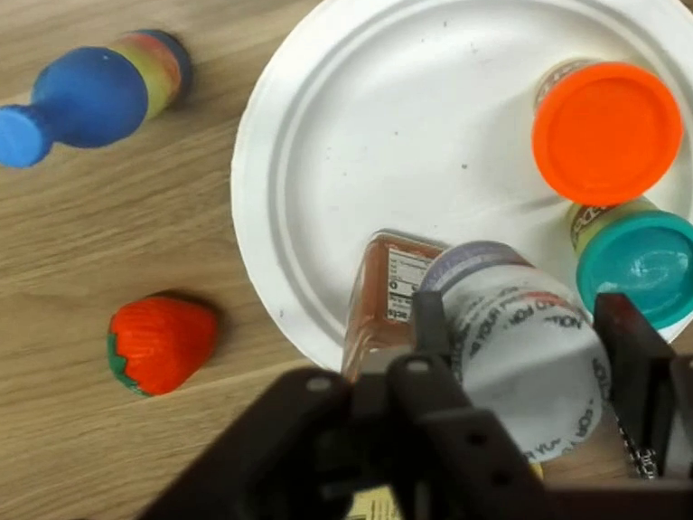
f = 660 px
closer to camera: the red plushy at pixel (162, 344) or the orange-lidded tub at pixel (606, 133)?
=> orange-lidded tub
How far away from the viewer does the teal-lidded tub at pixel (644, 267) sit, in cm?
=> 24.7
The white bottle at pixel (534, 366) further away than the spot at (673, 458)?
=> yes
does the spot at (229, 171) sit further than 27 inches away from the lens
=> no
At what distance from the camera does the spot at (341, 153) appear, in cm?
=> 29.3
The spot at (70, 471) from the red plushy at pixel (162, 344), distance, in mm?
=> 146
